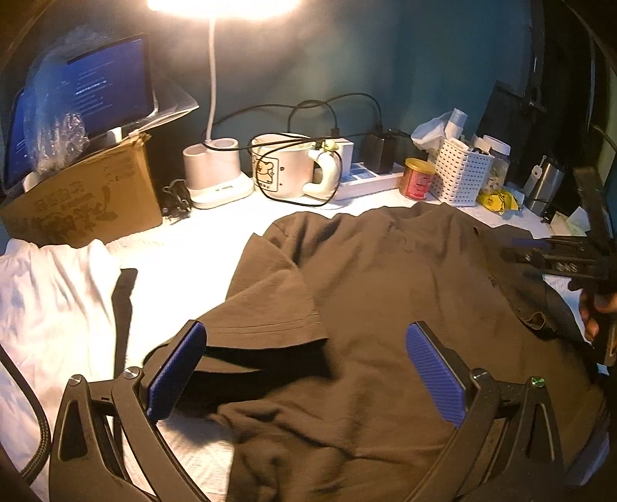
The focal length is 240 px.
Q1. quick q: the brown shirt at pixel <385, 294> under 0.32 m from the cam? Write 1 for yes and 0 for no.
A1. 1

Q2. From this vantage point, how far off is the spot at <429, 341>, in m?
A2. approx. 0.084 m

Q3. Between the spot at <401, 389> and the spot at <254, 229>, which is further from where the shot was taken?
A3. the spot at <254, 229>

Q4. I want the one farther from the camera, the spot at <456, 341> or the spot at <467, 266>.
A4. the spot at <467, 266>

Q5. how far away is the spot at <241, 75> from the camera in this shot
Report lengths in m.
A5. approx. 0.265 m

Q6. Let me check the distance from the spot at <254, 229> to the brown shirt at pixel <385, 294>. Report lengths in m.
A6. approx. 0.175 m

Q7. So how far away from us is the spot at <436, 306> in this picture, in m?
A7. approx. 0.214 m

